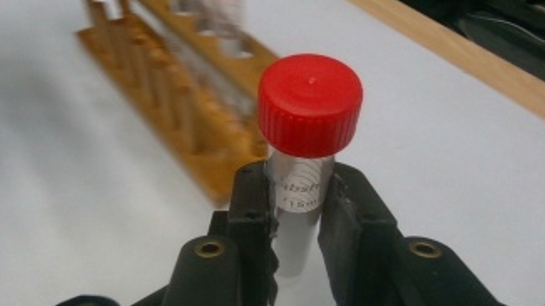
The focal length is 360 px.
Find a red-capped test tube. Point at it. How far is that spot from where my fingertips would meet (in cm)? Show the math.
Where the fingertips would meet: pixel (289, 194), depth ≈ 11.2 cm
Red-capped test tube: pixel (233, 39), depth ≈ 21.8 cm
Forward = object depth − fingertip depth = 21.8 − 11.2 = 10.6 cm
Right of the fingertips ≈ -2.5 cm
Down from the fingertips ≈ -8.7 cm
Total distance = √(forward² + right² + down²) = √(10.6² + (-2.5)² + (-8.7)²) = 13.9 cm
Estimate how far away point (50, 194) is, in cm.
25.4
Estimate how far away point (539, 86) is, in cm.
40.1
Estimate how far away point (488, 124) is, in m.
0.33
